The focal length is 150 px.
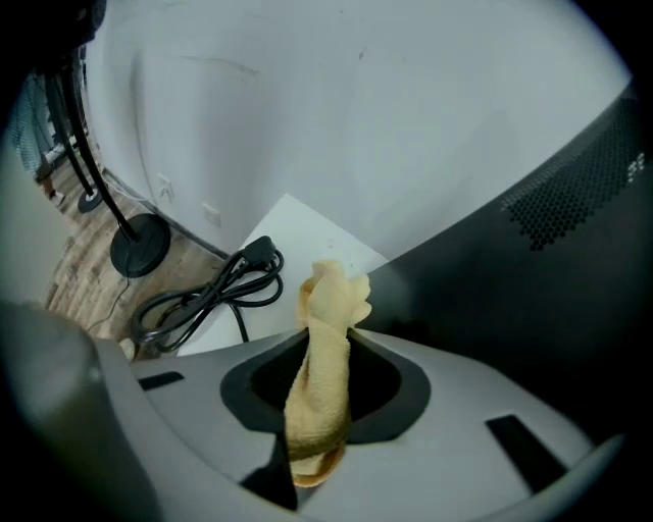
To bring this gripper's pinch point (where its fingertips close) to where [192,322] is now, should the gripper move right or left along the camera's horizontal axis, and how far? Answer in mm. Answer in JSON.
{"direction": "left", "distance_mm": 126}

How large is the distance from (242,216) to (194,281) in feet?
2.224

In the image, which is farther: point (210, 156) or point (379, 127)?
point (210, 156)

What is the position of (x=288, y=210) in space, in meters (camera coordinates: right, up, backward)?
(-0.071, 0.085, -0.266)

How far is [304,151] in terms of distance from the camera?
0.297 meters

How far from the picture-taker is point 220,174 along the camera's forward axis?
39.5 cm

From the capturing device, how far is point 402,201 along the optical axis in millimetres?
320

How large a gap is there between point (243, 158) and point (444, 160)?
0.470 metres

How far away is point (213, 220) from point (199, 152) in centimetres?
31.5

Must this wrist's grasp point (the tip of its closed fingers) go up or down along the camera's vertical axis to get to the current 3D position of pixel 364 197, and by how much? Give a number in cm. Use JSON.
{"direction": "up", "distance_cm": 19.5}

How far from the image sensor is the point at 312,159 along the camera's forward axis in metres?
0.307

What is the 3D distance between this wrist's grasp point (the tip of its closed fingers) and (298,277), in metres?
0.120

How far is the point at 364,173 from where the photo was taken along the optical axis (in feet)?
0.988

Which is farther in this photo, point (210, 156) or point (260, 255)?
point (210, 156)

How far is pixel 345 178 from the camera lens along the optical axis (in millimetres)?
322

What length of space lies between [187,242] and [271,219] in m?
1.032

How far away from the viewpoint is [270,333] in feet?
0.553

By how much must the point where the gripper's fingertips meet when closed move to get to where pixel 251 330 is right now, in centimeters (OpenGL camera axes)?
(-8.1, -3.1, -5.1)

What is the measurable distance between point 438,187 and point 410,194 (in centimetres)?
6.2

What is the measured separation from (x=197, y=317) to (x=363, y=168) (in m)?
0.366

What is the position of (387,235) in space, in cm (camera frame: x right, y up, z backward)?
(16.0, 6.2, -39.5)

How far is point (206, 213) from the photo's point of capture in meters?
0.565

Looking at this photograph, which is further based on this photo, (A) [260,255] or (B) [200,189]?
(B) [200,189]

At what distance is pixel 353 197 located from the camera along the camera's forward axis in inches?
13.77

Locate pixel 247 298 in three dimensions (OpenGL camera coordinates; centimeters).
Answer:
(-9.4, -4.8, -16.7)

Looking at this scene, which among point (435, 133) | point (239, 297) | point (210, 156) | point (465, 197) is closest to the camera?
point (239, 297)

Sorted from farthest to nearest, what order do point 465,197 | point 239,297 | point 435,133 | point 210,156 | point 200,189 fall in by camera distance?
point 200,189
point 210,156
point 465,197
point 435,133
point 239,297
